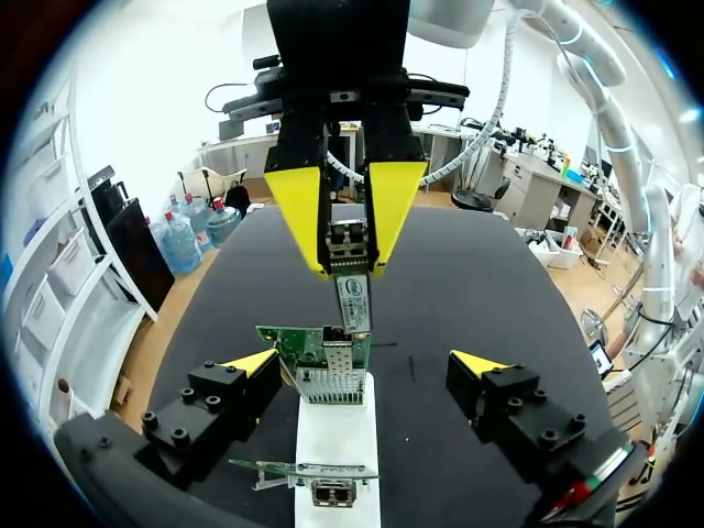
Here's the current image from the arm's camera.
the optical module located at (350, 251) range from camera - 4 inches
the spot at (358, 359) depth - 5 inches
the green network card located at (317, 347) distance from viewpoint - 5 inches
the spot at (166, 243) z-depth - 48 inches
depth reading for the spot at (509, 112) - 77 inches
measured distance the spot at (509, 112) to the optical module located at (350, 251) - 128 inches
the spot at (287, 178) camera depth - 4 inches
